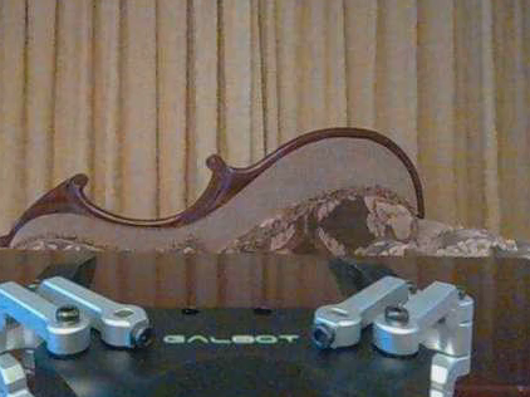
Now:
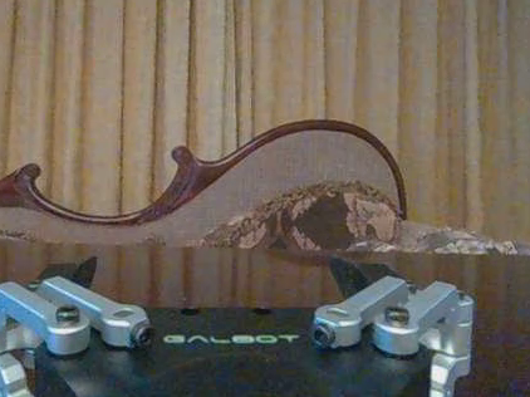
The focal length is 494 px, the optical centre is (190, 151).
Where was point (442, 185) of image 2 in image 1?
[461, 183]
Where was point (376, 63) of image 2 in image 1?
[394, 69]
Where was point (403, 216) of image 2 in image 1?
[421, 217]
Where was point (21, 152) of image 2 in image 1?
[66, 161]
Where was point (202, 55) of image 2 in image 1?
[230, 67]
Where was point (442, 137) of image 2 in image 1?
[460, 138]
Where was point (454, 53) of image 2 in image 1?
[470, 57]
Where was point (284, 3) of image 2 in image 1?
[306, 15]
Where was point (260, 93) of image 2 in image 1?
[285, 101]
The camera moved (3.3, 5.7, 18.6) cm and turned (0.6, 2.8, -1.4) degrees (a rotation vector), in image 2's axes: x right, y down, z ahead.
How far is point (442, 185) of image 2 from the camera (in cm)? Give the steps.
In image 1: (461, 183)
Lens distortion: small
With the camera's turn undone = (461, 183) rotated by (-0.6, -2.8, 1.4) degrees = (430, 193)
Parallax in x = 430 - 442 = -12 px
Pixels from centre = 430 - 190 = 240 px
Depth = (focal length * move right - pixels from centre * move ahead) / parallax = (494 * 3.3 - 240 * 18.6) / (-12) = (1630.2 - 4464) / (-12) = -2833.8 / (-12) = 236.2 cm
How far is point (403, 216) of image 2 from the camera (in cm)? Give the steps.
In image 1: (421, 217)
Lens distortion: small
With the camera's turn undone = (421, 217) rotated by (-0.6, -2.8, 1.4) degrees = (391, 226)
Parallax in x = 391 - 403 = -12 px
Pixels from centre = 391 - 190 = 201 px
Depth = (focal length * move right - pixels from centre * move ahead) / parallax = (494 * 3.3 - 201 * 18.6) / (-12) = (1630.2 - 3738.6) / (-12) = -2108.4 / (-12) = 175.7 cm
